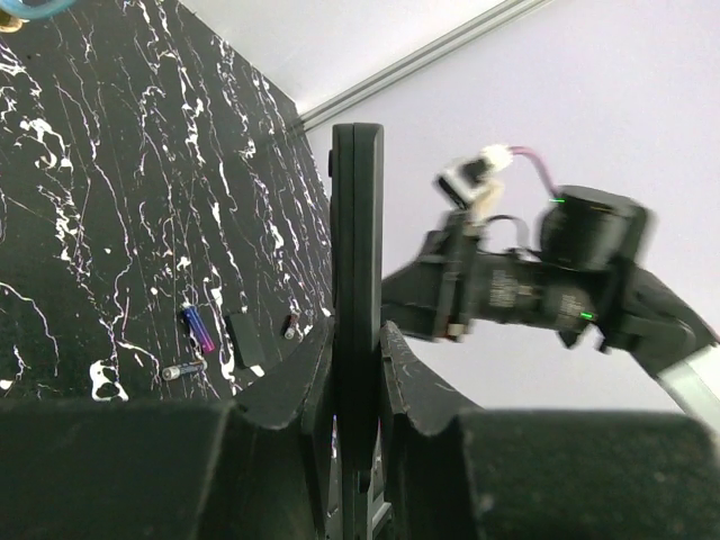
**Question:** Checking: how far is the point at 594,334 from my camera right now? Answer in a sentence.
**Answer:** In this image, the depth of the point at 594,334 is roughly 76.0 centimeters.

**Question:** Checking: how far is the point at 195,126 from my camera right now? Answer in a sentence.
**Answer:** In this image, the depth of the point at 195,126 is roughly 52.6 centimeters.

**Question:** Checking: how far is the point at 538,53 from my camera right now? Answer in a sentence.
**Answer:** In this image, the depth of the point at 538,53 is roughly 82.9 centimeters.

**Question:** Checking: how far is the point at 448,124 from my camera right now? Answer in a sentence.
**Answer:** In this image, the depth of the point at 448,124 is roughly 87.8 centimeters.

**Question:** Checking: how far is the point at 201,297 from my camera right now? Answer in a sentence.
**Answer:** In this image, the depth of the point at 201,297 is roughly 42.0 centimeters.

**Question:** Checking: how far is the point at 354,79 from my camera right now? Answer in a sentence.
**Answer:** In this image, the depth of the point at 354,79 is roughly 92.4 centimeters.

